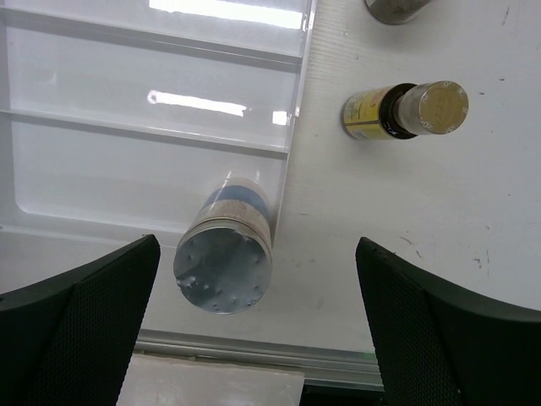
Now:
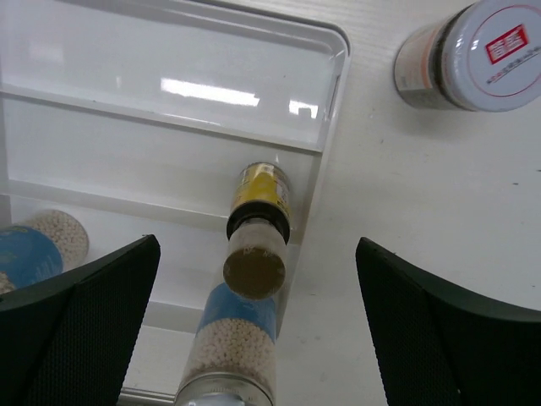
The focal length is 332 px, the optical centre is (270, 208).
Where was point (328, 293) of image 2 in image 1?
[319, 212]
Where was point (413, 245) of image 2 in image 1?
[395, 158]
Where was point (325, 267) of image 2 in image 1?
[315, 185]
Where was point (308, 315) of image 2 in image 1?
[301, 236]
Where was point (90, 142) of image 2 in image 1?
[89, 68]
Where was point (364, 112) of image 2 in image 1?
[340, 31]
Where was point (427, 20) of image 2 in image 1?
out of view
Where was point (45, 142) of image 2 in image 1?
[46, 70]
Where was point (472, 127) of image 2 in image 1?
[437, 40]
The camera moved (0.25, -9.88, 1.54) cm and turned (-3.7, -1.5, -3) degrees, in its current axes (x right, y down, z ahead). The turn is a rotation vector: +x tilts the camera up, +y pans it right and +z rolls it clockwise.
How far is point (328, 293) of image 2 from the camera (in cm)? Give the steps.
In image 1: (319, 212)
Lens distortion: small
Corrected for the turn = (319, 212) rotated by (3.7, 1.5, 3) degrees = (328, 193)
Disparity in y = 193 - 293 = -100 px
Pixels from centre = 193 - 208 = -15 px
Depth = (focal length * move down - pixels from centre * move ahead) / disparity = (332 * (-9.88) - (-15) * 1.54) / (-100) = (-3280.16 - (-23.1)) / (-100) = -3257.06 / (-100) = 32.6 cm
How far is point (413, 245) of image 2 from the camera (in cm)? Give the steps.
In image 1: (395, 158)
Lens distortion: small
Corrected for the turn = (395, 158) rotated by (3.7, 1.5, 3) degrees = (410, 142)
Disparity in y = 142 - 245 = -103 px
Pixels from centre = 142 - 208 = -66 px
Depth = (focal length * move down - pixels from centre * move ahead) / disparity = (332 * (-9.88) - (-66) * 1.54) / (-103) = (-3280.16 - (-101.64)) / (-103) = -3178.52 / (-103) = 30.9 cm
